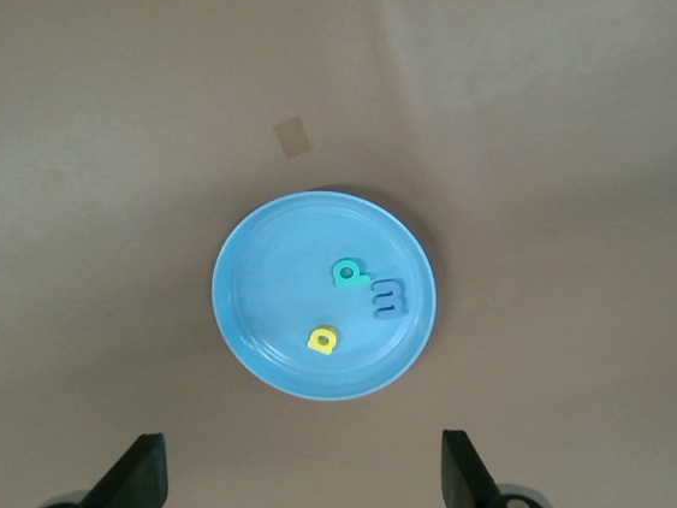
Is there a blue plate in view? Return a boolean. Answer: True
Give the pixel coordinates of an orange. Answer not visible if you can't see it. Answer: not visible
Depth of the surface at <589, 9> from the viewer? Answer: 351 mm
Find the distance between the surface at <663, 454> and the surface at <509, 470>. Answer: 149 mm
